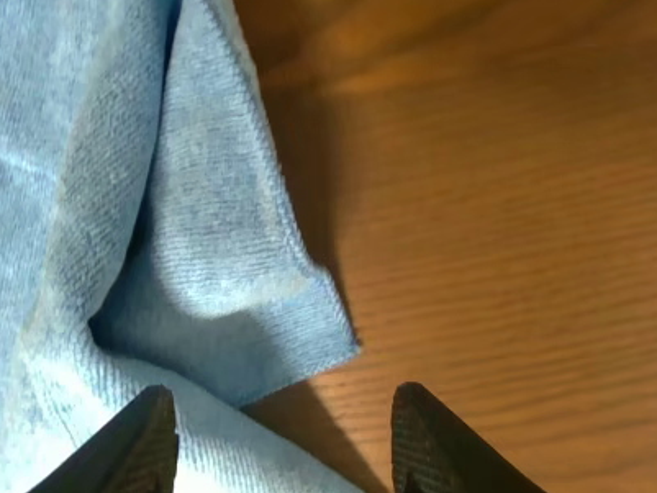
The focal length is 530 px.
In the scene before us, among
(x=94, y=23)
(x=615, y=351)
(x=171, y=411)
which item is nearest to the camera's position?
(x=171, y=411)

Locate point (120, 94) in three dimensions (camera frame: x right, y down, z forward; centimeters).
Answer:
(-7.3, -5.3, 17.8)

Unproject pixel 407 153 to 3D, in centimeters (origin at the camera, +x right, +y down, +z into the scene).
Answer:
(2.9, -3.5, 20.2)

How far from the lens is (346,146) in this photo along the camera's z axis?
0.20 m

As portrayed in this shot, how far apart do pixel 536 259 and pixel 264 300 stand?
4.12 inches

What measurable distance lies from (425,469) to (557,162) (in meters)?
0.16

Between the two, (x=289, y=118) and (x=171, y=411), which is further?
(x=289, y=118)

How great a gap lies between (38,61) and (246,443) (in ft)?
0.55

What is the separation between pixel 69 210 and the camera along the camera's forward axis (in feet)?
0.59

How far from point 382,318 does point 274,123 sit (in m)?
0.09

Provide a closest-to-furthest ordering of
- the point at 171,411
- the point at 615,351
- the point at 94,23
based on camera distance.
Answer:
the point at 171,411 < the point at 94,23 < the point at 615,351

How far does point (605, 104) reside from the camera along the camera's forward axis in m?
0.20

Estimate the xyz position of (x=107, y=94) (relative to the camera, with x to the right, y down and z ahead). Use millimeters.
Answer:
(-77, -53, 177)

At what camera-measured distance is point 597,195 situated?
8.09 inches

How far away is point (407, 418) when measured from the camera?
90mm

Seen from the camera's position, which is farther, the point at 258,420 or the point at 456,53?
the point at 258,420

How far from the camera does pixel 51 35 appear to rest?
19.3 cm

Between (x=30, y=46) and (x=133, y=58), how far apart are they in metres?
0.05

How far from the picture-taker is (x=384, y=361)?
21.5 cm

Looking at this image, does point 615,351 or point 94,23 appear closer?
point 94,23

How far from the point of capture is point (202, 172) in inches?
7.54

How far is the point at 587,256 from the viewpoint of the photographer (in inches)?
8.23
